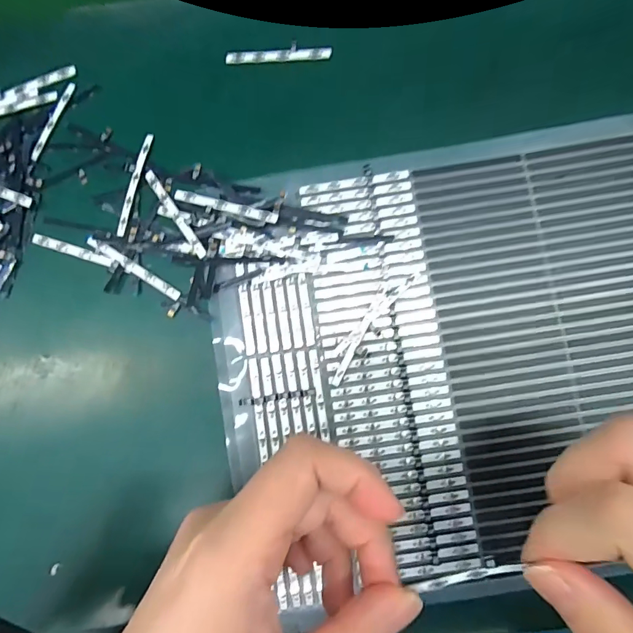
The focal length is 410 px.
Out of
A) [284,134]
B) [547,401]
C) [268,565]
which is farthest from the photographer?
[284,134]

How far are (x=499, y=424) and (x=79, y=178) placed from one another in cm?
26.4

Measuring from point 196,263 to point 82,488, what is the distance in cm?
13.2

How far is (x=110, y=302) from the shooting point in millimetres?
221

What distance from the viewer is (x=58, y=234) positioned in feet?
0.749

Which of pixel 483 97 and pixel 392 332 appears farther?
pixel 483 97

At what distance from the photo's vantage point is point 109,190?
22.9 cm

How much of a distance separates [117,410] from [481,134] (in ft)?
0.852

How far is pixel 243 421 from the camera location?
0.698 feet

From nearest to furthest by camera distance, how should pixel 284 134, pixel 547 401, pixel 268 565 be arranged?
pixel 268 565
pixel 547 401
pixel 284 134

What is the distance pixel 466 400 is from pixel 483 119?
0.166 meters

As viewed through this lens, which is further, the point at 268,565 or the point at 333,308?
the point at 333,308

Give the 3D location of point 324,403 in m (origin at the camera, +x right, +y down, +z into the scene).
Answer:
(0.004, 0.045, 0.213)

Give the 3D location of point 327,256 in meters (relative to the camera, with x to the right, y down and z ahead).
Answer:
(0.006, -0.032, 0.219)

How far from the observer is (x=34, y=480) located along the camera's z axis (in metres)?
0.221

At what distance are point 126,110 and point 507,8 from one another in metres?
0.232

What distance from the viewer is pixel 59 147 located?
0.234 meters

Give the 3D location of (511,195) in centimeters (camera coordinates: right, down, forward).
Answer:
(10.6, -6.6, 22.4)

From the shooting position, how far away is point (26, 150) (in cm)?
23.2

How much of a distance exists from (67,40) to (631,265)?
13.43 inches

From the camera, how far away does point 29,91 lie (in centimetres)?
23.7

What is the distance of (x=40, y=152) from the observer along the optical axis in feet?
0.765

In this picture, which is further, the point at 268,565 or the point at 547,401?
the point at 547,401
